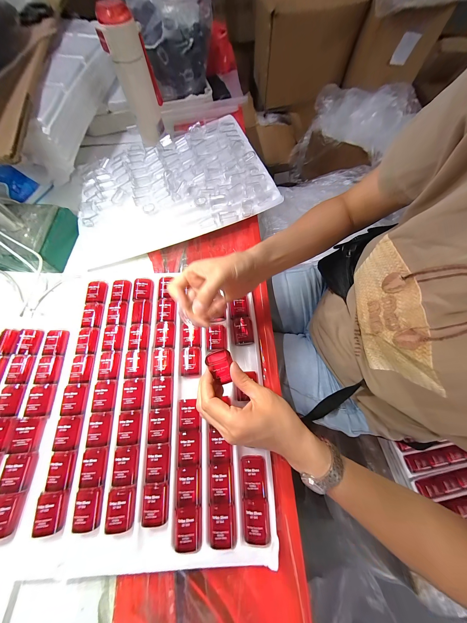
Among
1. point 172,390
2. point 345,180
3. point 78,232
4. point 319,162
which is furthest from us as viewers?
point 319,162

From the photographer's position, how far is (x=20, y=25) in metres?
0.44

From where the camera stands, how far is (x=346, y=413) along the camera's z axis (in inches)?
13.60

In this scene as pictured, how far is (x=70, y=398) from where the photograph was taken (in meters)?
0.29

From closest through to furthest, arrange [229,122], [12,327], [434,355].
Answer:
[434,355] < [12,327] < [229,122]

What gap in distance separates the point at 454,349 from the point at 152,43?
30.94 inches

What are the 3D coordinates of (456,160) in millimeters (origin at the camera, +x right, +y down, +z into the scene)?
(198, -134, 182)

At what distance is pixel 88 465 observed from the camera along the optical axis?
0.867 ft

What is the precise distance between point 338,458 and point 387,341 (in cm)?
13.8

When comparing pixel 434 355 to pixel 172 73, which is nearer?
pixel 434 355

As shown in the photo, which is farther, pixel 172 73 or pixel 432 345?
pixel 172 73

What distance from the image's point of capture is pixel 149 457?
26.6cm

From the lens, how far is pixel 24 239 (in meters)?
0.36

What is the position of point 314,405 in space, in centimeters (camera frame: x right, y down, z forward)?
(14.5, 16.9, 36.6)

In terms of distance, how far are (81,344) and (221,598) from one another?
367 millimetres

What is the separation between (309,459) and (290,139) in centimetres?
129.0

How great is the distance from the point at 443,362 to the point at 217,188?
0.43 meters

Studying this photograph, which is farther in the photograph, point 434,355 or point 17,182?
point 17,182

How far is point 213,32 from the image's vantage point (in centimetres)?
51.8

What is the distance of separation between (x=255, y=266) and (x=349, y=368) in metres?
0.22

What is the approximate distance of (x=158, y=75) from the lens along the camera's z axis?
1.648ft

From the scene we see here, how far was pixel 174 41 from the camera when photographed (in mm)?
475

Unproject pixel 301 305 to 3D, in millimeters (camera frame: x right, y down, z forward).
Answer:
(143, -13, 433)
